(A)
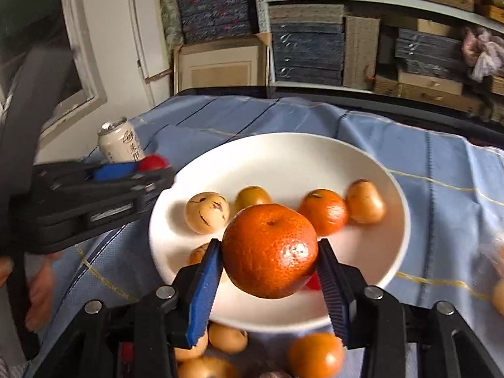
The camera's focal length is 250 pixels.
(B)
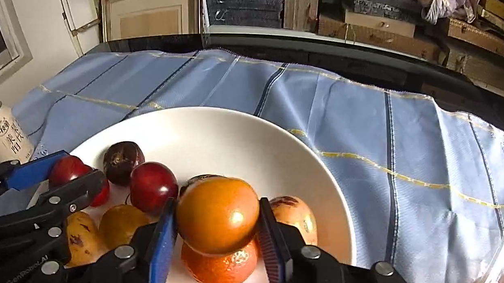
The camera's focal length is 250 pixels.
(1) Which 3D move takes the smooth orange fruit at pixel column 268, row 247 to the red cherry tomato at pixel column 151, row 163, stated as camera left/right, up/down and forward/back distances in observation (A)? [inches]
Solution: left by 4.3, then up by 1.8, then forward by 4.4
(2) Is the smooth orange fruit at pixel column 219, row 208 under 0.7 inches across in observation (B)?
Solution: no
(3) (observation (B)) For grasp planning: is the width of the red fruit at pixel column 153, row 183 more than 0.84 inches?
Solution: yes
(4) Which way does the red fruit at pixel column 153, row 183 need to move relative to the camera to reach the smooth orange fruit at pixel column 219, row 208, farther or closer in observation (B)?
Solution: closer
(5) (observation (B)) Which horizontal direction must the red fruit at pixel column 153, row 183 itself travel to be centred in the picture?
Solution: right
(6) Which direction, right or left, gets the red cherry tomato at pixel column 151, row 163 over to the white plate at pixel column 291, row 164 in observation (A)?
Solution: right
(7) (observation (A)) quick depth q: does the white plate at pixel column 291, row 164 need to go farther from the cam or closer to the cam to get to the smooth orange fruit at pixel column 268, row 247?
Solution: closer
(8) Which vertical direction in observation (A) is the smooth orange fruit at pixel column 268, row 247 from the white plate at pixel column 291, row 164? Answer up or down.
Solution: down
